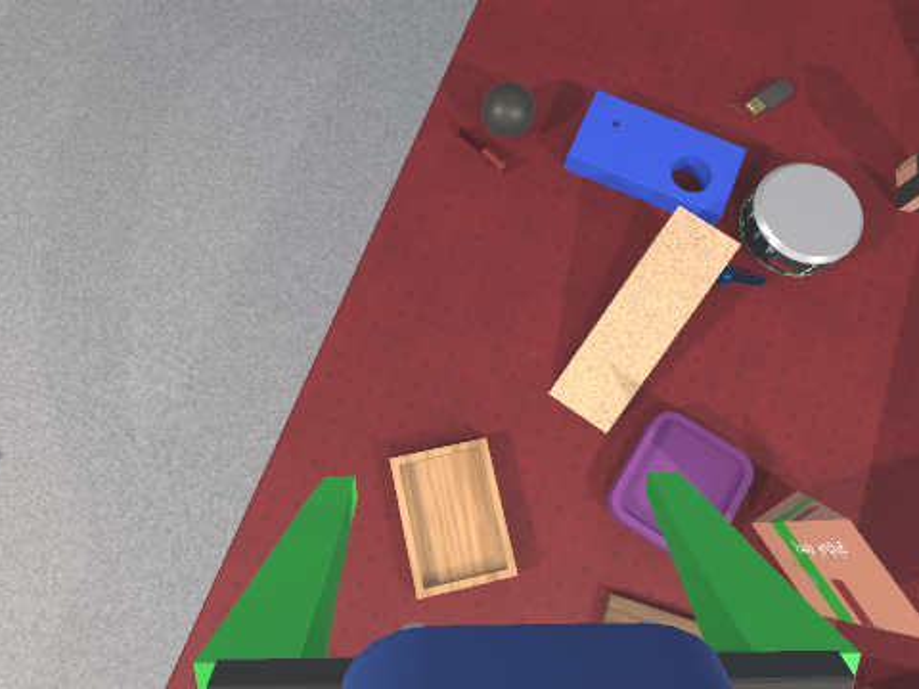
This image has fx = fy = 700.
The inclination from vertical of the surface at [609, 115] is 87 degrees.
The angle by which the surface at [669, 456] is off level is 0 degrees.
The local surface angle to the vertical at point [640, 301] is 70 degrees.
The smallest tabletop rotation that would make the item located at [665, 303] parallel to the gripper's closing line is 54 degrees.
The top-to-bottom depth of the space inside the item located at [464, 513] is 0.8 centimeters.
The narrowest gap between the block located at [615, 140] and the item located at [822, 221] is 1.6 centimeters.
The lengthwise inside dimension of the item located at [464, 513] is 8.5 centimeters.
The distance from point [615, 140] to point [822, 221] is 16.9 centimeters.
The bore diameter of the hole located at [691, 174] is 3.3 centimeters.
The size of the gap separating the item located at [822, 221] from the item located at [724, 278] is 1.1 centimeters.
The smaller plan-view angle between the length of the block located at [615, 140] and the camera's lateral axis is 24 degrees.
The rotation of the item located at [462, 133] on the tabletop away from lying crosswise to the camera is 43 degrees.
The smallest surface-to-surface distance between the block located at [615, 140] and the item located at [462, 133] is 4.5 centimeters.
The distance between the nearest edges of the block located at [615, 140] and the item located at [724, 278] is 3.5 centimeters.
